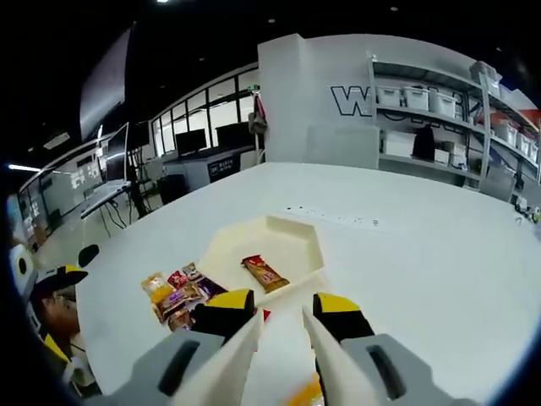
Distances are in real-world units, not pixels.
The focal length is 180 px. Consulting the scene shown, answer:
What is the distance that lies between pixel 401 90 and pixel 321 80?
1181 millimetres

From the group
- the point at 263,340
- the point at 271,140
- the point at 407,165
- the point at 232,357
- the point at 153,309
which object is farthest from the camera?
the point at 271,140

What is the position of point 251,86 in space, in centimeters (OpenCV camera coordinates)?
(-58.7, -255.3, 292.1)

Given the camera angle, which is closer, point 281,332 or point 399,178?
point 281,332

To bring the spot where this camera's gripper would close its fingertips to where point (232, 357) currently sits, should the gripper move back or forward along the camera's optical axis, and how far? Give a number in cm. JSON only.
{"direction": "back", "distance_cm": 8.3}

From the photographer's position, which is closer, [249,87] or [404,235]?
[404,235]

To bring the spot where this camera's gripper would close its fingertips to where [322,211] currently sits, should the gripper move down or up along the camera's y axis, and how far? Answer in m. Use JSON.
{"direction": "up", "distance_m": 0.057}

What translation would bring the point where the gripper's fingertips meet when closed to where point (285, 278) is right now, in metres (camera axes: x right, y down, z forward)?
(-0.004, 0.041, 0.120)

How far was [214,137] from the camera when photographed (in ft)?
12.449

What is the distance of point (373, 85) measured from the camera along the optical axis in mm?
1300

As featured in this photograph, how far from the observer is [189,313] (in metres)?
0.196

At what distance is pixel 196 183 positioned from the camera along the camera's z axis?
2196 millimetres

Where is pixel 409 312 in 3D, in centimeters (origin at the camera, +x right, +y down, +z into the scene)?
(17.8, 13.8, 16.9)

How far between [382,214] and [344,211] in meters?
0.107

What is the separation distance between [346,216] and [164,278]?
42.4cm

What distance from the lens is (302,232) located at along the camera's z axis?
345mm

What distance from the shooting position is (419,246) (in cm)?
28.4

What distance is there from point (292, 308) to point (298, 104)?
259.3 centimetres

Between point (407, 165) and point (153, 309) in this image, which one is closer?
point (153, 309)

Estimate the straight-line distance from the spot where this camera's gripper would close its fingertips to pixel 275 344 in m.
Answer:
0.108

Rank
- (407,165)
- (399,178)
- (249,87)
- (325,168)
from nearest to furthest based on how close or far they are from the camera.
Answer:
(399,178) → (325,168) → (407,165) → (249,87)

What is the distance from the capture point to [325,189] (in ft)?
1.999

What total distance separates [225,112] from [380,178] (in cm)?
383.6

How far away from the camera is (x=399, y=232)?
340 mm

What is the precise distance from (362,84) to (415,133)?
3.217 feet

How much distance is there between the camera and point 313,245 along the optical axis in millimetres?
305

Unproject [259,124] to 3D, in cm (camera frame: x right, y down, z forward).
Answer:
(-29.7, -127.1, 234.5)
